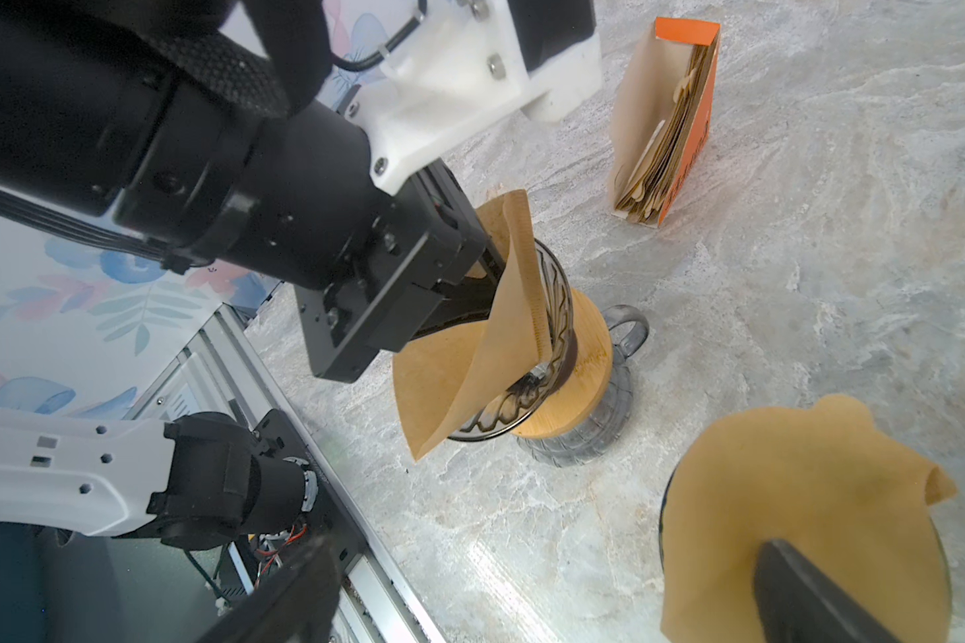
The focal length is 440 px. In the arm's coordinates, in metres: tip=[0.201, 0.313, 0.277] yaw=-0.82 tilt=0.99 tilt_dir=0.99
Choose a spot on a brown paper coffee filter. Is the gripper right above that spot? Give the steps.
Brown paper coffee filter: at (789, 474)
Spot straight below the gripper: (670, 560)
Error right in the image ≈ 0.066 m
Error up in the image ≈ 0.026 m
Image right, in the arm's axes = (cos(yaw), sin(yaw)) = (cos(-0.82), sin(-0.82)) = (0.682, -0.731)
Image up, in the arm's axes = (-sin(yaw), cos(yaw)) = (0.731, 0.682)
Move = error right * image right + error up * image up = 0.066 * (0.682, -0.731) + 0.026 * (0.731, 0.682) = (0.064, -0.031) m
Goal = tip + move = (0.201, 0.313) + (0.064, -0.031) = (0.265, 0.282) m
Distance to move = sqrt(0.064^2 + (-0.031)^2) = 0.071 m
Lined up (within 0.02 m)? 0.071 >= 0.02, so no
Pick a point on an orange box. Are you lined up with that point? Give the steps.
Orange box: at (662, 109)
Spot straight below the gripper: (670, 560)
Error right in the image ≈ 0.046 m
Error up in the image ≈ 0.338 m
Image right, in the arm's axes = (cos(yaw), sin(yaw)) = (cos(-0.82), sin(-0.82)) = (0.682, -0.731)
Image up, in the arm's axes = (-sin(yaw), cos(yaw)) = (0.731, 0.682)
Move = error right * image right + error up * image up = 0.046 * (0.682, -0.731) + 0.338 * (0.731, 0.682) = (0.278, 0.197) m
Goal = tip + move = (0.201, 0.313) + (0.278, 0.197) = (0.479, 0.510) m
Distance to move = sqrt(0.278^2 + 0.197^2) = 0.341 m
Lined up (within 0.02 m)? 0.341 >= 0.02, so no
